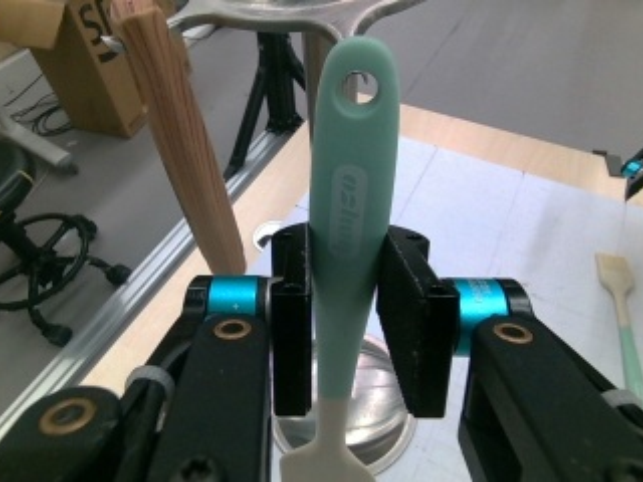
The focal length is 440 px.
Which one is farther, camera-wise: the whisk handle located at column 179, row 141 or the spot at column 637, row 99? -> spot at column 637, row 99
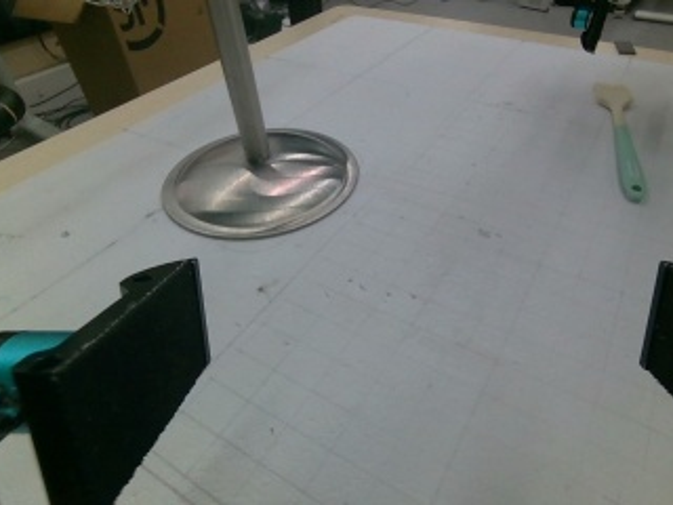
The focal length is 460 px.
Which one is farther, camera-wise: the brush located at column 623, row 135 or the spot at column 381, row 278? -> brush located at column 623, row 135
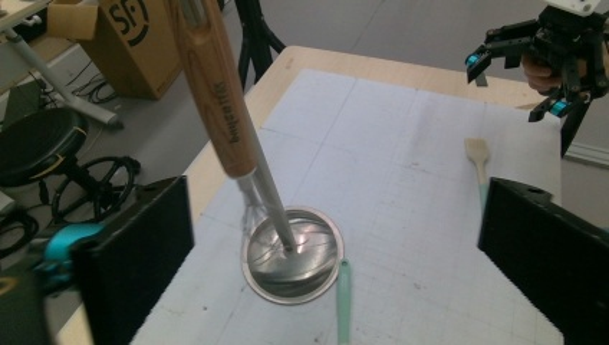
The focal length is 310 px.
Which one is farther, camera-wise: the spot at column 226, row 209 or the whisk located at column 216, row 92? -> spot at column 226, row 209
